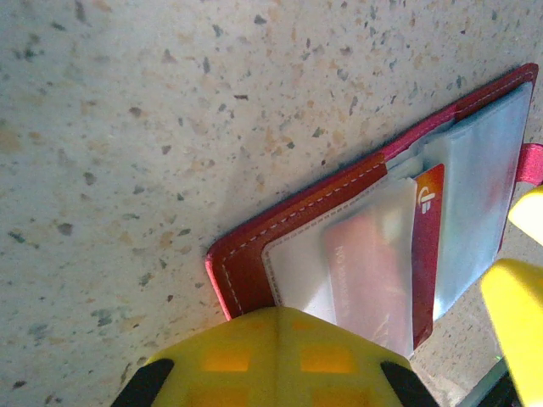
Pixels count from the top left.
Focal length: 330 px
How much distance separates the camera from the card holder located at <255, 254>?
I'd say 0.079 m.
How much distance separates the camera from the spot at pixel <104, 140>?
I'd say 0.056 m.
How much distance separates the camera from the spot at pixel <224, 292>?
I'd say 0.078 m.
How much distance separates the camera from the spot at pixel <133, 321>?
I'd say 0.070 m.
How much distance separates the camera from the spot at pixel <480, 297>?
I'd say 0.216 m.
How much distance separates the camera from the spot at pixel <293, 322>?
I'd say 0.078 m.
